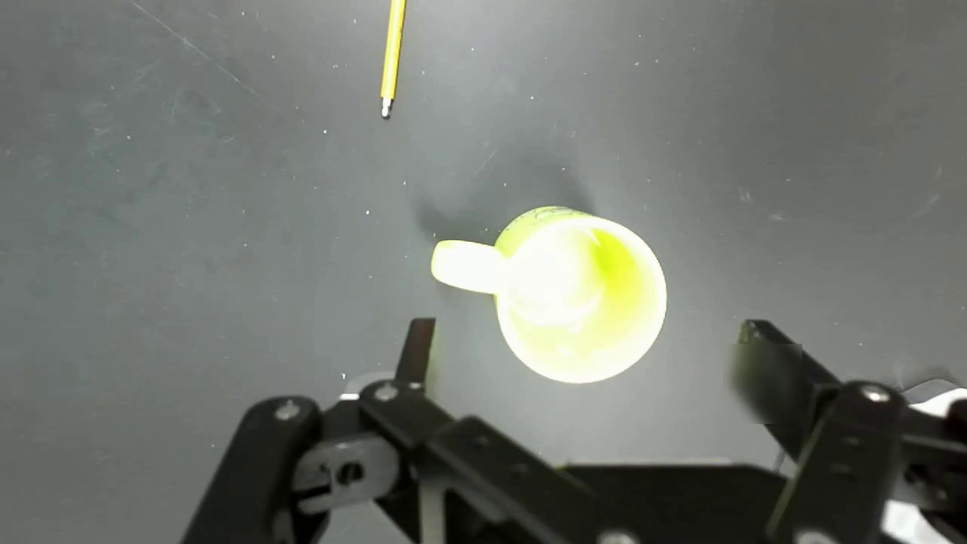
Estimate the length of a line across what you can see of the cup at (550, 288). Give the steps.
Physical size ≈ 7.9 cm
Edge pixels: (504, 337), (614, 222)
Apparent size = √((614 - 504)² + (337 - 222)²) = 159 px
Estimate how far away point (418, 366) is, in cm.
12.9
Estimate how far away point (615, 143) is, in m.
0.36
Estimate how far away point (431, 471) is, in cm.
9.3
